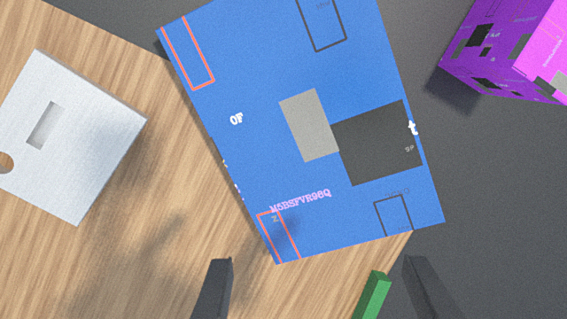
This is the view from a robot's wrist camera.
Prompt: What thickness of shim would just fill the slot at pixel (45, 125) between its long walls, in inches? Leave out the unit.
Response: 0.3

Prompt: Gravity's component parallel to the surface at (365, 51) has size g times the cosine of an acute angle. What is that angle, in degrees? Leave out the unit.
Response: 71

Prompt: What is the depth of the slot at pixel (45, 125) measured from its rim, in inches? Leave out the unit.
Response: 0.3

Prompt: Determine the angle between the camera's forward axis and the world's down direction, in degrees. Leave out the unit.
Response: 18

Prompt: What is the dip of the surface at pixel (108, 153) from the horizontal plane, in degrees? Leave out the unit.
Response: 0

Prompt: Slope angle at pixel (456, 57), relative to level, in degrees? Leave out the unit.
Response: 90

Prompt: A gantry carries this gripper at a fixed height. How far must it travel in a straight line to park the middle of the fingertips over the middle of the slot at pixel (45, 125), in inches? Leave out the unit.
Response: 5.4

